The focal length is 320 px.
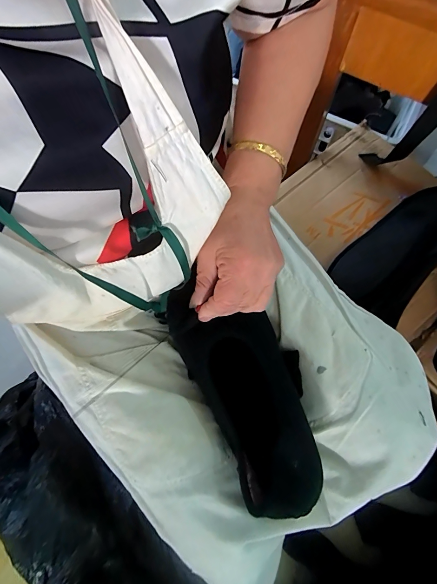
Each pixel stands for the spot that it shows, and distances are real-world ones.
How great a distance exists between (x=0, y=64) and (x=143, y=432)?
0.298 metres

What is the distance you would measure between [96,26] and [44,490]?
1.473 feet

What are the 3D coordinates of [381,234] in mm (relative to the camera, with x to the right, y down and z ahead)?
(268, -94, 518)

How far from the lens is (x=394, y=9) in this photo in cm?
35.1

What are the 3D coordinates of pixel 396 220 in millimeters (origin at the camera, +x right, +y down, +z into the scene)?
(286, -115, 506)

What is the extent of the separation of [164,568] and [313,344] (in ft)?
1.103

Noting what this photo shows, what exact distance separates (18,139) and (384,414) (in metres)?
0.373

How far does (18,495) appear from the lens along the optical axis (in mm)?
523

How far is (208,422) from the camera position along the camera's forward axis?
12.74 inches

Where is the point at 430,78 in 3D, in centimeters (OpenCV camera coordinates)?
(27.1, -27.2, 40.3)

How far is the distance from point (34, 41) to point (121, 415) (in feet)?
0.979

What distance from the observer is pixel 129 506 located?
1.436 feet

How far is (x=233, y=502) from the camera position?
0.968 ft

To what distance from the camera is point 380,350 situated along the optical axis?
354mm

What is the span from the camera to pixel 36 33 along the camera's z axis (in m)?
0.138

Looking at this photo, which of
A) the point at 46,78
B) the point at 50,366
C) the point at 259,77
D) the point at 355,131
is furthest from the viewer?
the point at 355,131

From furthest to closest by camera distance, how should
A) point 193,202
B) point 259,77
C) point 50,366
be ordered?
point 50,366
point 259,77
point 193,202

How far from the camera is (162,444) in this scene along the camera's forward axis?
30.9cm

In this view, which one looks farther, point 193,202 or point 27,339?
point 27,339

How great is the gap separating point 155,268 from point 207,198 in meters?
0.082

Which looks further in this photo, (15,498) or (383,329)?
(15,498)

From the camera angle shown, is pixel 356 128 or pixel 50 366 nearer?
pixel 50 366

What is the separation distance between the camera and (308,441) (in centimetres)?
30.1
